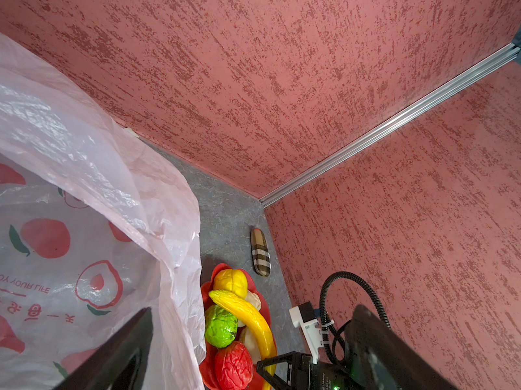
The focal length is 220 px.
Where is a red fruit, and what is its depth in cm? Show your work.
Position in the image: (232, 360)
Endpoints: (214, 365), (253, 365)
Apparent span = 253 − 214 = 39 px
True span ≈ 7.0 cm
Distance = focal length × true span ÷ apparent span = 220 × 7.0 ÷ 39 = 39.5 cm
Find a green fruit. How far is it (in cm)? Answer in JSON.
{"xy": [221, 321], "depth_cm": 40.9}
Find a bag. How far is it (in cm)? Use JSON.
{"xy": [49, 275], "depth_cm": 28.3}
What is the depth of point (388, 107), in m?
0.745
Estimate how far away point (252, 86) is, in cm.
53.1
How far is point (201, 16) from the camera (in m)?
0.392
